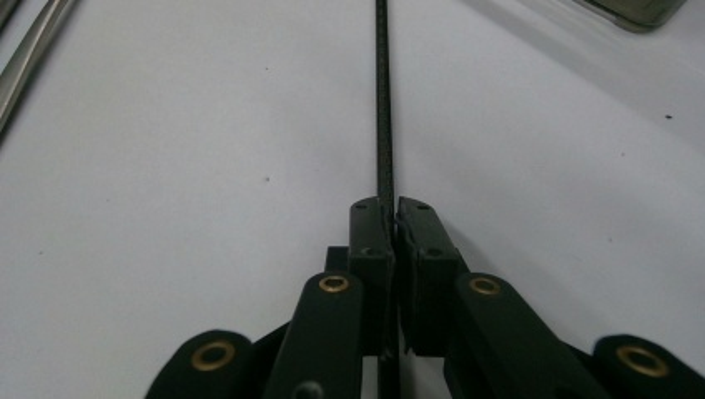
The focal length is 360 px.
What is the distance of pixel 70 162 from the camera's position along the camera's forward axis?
0.126 meters

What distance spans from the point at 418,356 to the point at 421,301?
1.2 cm

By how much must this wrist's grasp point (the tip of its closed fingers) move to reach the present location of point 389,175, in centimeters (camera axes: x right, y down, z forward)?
(0.3, -1.4, 0.5)

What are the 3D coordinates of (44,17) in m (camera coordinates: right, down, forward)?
(-0.131, -0.077, 0.153)

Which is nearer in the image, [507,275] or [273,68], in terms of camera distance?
[507,275]

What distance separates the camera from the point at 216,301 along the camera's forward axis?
0.105m

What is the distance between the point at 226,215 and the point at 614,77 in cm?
14.4

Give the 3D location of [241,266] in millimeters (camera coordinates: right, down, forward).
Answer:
(-33, 20, 108)

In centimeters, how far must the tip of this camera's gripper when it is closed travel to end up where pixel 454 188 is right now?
2.6

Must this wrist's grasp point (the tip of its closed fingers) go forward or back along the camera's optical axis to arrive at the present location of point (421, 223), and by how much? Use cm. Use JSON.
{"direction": "back", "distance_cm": 2.8}

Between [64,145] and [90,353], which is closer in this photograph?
[90,353]

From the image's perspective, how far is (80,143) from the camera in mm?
129

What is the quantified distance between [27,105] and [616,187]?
0.697 ft

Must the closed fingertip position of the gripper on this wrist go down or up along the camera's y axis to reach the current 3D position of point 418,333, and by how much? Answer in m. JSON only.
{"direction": "down", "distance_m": 0.021}

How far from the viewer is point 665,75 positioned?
0.426ft

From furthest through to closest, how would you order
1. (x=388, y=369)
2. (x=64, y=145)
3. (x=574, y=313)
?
(x=64, y=145) > (x=574, y=313) > (x=388, y=369)

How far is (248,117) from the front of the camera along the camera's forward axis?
0.128m

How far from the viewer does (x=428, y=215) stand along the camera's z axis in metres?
0.090

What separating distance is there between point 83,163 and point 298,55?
8.5 cm

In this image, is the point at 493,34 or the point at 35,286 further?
the point at 493,34

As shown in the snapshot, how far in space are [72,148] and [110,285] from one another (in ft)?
0.182

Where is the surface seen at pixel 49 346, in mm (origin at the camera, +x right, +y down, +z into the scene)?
(-87, 42, 103)

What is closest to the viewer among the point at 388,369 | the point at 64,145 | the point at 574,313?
the point at 388,369

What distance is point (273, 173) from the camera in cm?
11.9

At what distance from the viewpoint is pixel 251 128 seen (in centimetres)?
12.6

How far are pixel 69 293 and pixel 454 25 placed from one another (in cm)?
16.0

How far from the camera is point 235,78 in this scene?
5.30 inches
